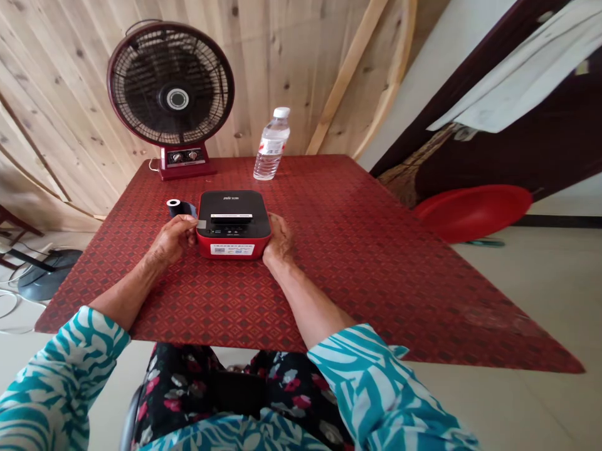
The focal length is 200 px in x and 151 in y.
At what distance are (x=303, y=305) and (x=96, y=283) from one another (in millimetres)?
346

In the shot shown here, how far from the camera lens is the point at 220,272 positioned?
13.79 inches

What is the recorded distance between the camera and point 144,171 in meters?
0.528

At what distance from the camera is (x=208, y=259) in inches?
14.21

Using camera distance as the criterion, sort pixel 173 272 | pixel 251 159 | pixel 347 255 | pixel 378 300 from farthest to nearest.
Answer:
1. pixel 251 159
2. pixel 347 255
3. pixel 378 300
4. pixel 173 272

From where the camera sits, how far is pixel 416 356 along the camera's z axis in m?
0.372

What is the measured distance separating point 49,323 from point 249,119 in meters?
0.913

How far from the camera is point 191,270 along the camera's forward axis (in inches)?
13.06

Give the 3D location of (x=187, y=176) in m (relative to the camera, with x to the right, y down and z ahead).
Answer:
(-0.322, -0.204, 0.555)

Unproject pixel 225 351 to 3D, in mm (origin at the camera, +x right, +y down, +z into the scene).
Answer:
(-347, 856, 989)

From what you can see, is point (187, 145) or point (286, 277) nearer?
point (286, 277)

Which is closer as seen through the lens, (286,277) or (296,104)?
(286,277)

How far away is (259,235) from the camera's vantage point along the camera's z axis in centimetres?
33.3

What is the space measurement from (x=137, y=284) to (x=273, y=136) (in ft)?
1.694

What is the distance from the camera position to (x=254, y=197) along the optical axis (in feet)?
1.287

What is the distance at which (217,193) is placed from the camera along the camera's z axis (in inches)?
14.88

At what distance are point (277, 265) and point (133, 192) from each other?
1.546 ft

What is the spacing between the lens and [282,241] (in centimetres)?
36.2

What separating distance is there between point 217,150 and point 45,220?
4.680 ft

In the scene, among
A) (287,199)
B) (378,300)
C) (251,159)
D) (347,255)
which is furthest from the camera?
(251,159)

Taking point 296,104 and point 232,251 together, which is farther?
point 296,104

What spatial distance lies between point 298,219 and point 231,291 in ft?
0.895

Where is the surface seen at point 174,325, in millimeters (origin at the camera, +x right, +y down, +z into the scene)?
(-171, 202, 257)
